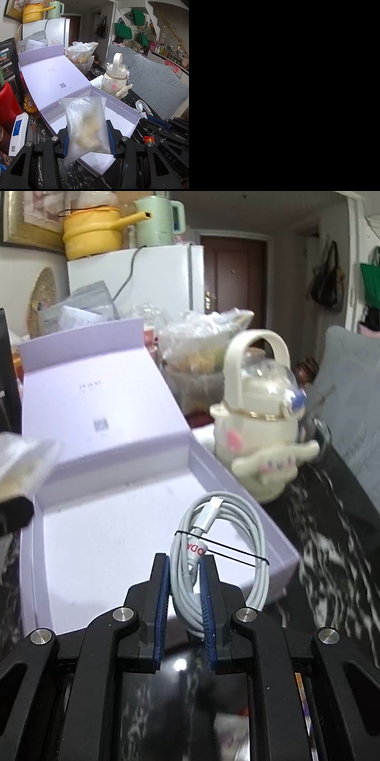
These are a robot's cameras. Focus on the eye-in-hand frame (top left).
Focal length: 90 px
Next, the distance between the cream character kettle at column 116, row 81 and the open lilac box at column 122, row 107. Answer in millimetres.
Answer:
93 mm.
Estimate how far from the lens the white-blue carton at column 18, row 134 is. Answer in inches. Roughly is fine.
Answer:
5 in.
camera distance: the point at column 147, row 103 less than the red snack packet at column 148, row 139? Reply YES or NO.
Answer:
NO.
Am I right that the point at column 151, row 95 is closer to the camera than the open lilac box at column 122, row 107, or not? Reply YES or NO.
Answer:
NO.
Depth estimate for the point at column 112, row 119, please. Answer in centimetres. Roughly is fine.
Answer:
30 cm.
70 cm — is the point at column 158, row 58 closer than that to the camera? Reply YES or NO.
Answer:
NO.
